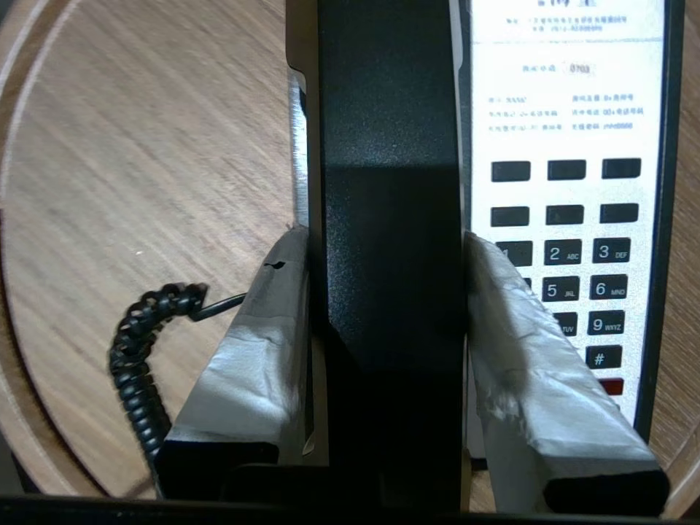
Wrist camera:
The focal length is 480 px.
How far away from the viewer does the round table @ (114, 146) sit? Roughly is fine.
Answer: 9 inches
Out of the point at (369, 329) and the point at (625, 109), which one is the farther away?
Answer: the point at (625, 109)
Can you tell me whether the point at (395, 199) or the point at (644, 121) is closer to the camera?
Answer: the point at (395, 199)
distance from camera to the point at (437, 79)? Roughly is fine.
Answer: 4 inches
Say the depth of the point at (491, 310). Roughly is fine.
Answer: 3 inches
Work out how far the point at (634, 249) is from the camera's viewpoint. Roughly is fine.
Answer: 7 inches
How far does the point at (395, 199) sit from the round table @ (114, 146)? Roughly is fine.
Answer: 7 inches
